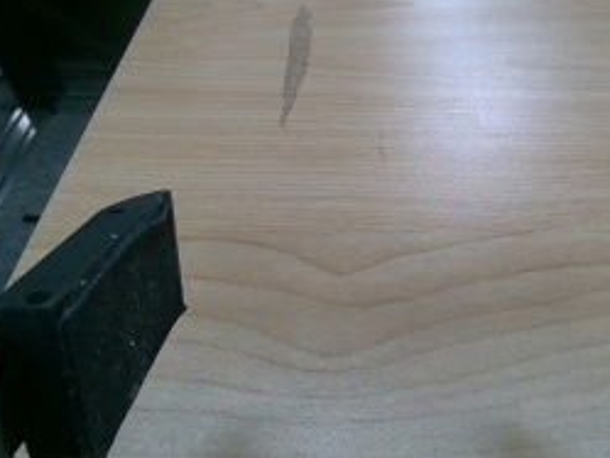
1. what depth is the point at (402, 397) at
4.9 inches
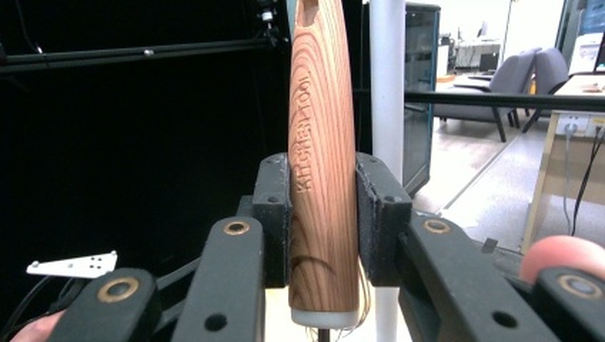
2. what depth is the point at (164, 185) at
45.7 inches
